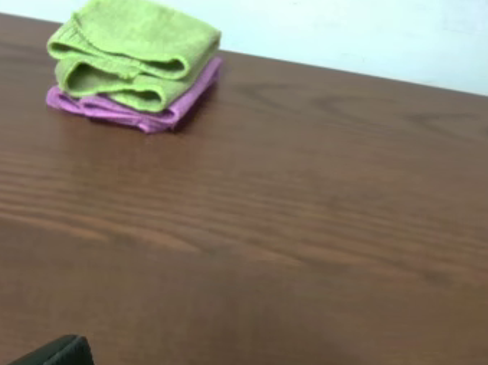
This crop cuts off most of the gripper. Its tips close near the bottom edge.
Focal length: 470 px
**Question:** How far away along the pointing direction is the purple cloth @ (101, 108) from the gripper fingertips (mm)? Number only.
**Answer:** 327

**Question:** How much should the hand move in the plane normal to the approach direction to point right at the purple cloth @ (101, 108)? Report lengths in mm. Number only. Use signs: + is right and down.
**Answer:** -178, 37

